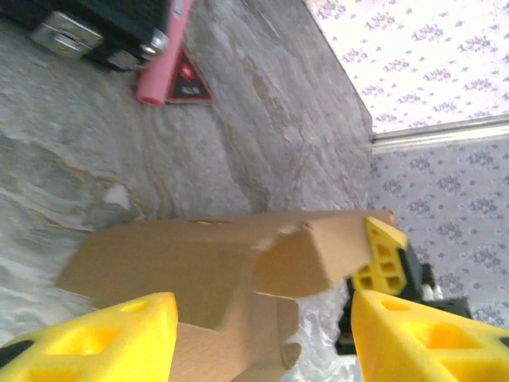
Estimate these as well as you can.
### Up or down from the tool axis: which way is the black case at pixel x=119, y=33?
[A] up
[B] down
[A] up

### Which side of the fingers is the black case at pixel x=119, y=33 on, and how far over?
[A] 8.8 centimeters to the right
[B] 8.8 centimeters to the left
[B] 8.8 centimeters to the left

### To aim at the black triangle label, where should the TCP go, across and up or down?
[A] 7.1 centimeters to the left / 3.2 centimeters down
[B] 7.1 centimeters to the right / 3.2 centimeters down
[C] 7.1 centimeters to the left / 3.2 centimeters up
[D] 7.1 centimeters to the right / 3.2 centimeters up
[C] 7.1 centimeters to the left / 3.2 centimeters up

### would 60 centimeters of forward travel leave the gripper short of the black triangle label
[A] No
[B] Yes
[A] No

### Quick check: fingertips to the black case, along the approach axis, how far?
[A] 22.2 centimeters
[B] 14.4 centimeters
[B] 14.4 centimeters

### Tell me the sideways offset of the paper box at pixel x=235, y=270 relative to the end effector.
1.1 centimeters to the left

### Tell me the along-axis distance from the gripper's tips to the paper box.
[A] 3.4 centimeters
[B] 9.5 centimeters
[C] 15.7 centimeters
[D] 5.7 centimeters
[A] 3.4 centimeters

